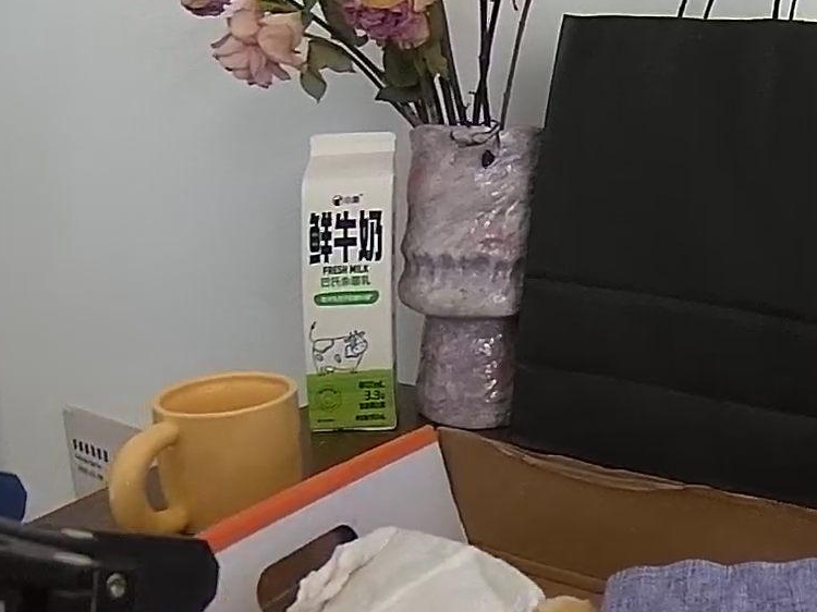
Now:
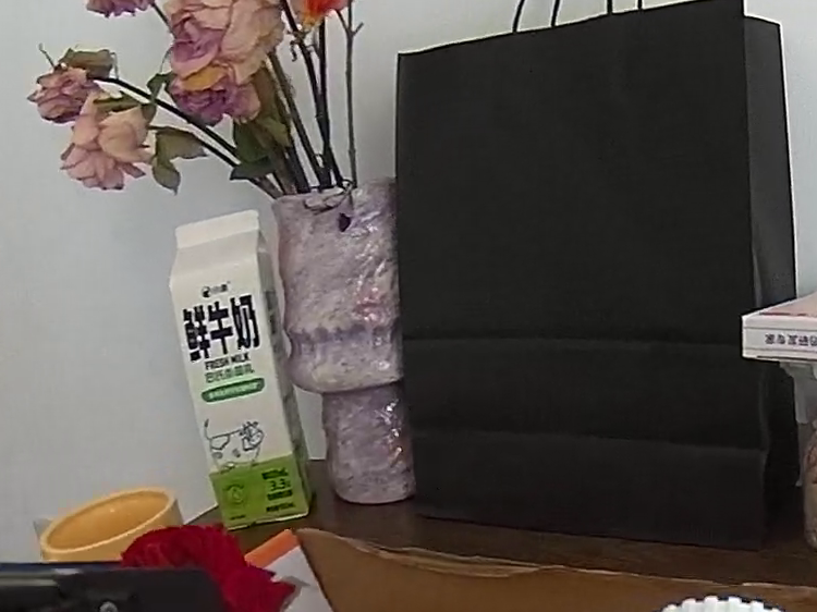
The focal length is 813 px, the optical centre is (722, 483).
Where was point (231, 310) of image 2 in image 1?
[359, 222]
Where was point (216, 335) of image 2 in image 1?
[339, 243]
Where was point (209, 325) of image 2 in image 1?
[335, 232]
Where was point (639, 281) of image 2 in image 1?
[766, 260]
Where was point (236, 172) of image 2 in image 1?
[382, 94]
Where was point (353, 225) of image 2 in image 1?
[494, 164]
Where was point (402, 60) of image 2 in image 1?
[568, 21]
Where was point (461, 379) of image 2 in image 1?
[576, 322]
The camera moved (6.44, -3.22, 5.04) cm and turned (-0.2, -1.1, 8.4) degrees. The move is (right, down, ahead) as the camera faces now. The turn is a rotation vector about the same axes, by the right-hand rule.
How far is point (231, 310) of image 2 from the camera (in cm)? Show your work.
Match in image 1: (359, 222)
Lens distortion: too large to triangulate
Depth by eye ≈ 49.1 cm
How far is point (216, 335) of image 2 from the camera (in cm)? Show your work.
Match in image 1: (339, 243)
Lens distortion: too large to triangulate
Depth by eye ≈ 49.1 cm
